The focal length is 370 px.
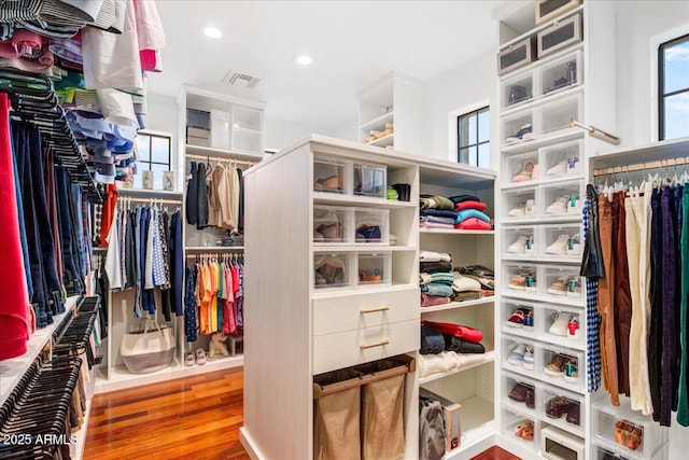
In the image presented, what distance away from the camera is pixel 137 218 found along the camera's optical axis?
3.26m

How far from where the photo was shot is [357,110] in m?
4.40

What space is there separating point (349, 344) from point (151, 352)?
251 cm

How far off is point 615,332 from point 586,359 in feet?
0.70

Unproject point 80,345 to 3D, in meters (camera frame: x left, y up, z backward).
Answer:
(1.00, -0.44, -1.40)

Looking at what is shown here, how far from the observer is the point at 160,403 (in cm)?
290

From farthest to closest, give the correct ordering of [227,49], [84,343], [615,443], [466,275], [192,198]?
[192,198]
[227,49]
[466,275]
[615,443]
[84,343]

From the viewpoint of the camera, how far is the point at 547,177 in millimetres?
2105

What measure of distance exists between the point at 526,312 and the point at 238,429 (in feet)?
6.72

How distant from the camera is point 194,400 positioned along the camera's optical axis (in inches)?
117

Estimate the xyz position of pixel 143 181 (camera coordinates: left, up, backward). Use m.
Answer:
(1.95, 0.47, -3.56)

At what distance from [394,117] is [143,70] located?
2684 millimetres

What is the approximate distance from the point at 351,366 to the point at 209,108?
329 cm

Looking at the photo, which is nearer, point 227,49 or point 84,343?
point 84,343

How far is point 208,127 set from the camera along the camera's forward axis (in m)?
3.80

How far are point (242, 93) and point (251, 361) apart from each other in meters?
2.85

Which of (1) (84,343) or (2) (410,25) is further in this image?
(2) (410,25)

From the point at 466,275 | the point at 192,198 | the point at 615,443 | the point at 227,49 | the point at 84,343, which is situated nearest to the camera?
the point at 84,343

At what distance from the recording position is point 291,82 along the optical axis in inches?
144

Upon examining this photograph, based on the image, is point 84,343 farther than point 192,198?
No

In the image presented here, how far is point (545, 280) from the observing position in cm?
216

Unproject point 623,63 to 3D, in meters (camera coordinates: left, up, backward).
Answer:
(-1.61, 0.96, -2.11)

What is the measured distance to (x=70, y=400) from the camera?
1.04 metres
